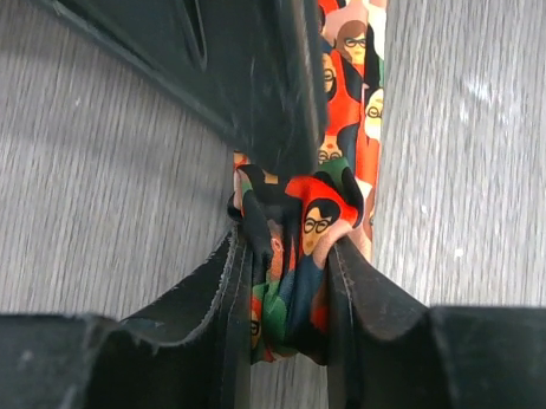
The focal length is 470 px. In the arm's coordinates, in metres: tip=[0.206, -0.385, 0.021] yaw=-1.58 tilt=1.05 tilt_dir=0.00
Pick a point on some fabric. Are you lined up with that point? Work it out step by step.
Fabric: pixel (292, 216)
Where the gripper would land if it went straight down: (289, 237)
Offset right in the image ≈ 0.001 m
Offset up in the image ≈ 0.004 m
Image right, in the arm's axes = (cos(yaw), sin(yaw)) = (cos(-1.58), sin(-1.58)) = (-0.009, -1.000)
Image up, in the arm's axes = (-sin(yaw), cos(yaw)) = (1.000, -0.009)
Move = offset right × image right + offset up × image up = 0.001 × (-0.009, -1.000) + 0.004 × (1.000, -0.009) = (0.004, -0.001) m
New position = tip + move = (0.206, -0.385) + (0.004, -0.001) = (0.210, -0.386) m
Length of the move = √(0.004² + (-0.001)²) = 0.004 m
Lined up (within 0.02 m)? 0.004 < 0.02, so yes
